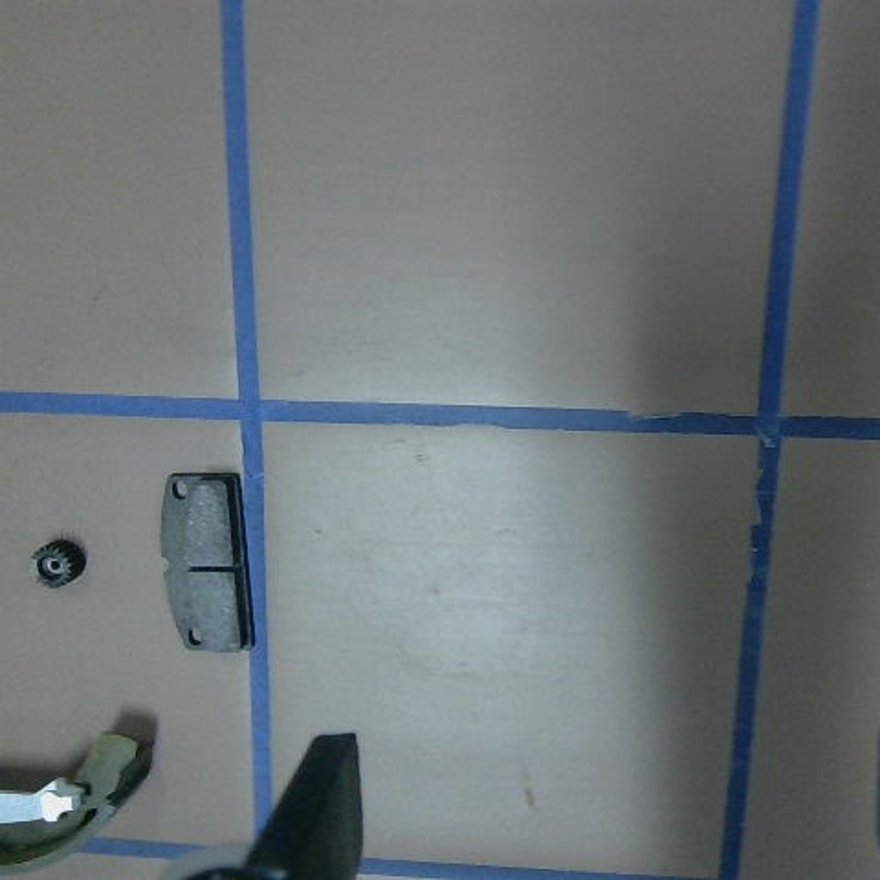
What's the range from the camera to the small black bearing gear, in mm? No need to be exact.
410 mm
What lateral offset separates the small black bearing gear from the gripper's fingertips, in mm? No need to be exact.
250 mm left
